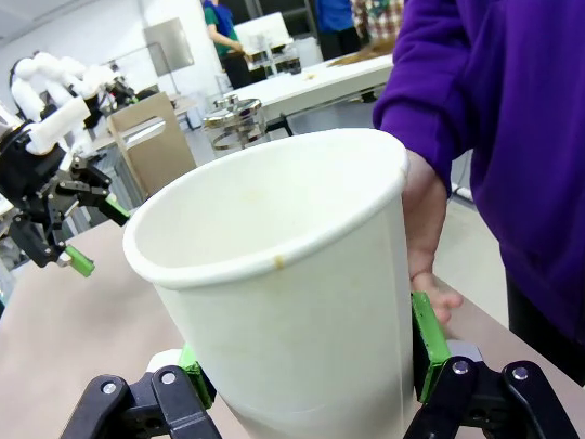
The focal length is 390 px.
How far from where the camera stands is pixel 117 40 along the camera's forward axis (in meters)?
5.241

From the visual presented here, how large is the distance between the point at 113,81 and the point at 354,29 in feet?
10.045

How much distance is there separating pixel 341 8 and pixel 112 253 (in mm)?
4147

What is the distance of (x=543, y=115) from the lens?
24.5 centimetres

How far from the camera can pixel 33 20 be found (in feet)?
14.703

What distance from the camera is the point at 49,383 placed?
0.382 meters

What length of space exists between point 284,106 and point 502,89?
128.0 cm

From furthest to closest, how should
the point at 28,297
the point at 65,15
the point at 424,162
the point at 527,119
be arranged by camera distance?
the point at 65,15 → the point at 28,297 → the point at 424,162 → the point at 527,119

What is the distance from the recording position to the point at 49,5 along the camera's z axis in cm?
429.9

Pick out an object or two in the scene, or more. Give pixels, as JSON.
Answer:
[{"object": "cup", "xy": [293, 268]}]

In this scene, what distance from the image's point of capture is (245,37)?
14.305ft

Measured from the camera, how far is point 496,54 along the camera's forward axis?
10.77 inches

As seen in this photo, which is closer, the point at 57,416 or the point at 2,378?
the point at 57,416

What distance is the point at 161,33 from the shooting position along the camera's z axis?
17.727 feet

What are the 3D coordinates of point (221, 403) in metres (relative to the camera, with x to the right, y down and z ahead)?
(-0.061, 0.160, 0.315)

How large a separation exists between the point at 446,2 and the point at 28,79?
207.4cm

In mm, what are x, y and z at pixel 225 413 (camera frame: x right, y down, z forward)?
(-56, 163, 302)

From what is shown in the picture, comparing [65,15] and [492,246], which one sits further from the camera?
[65,15]
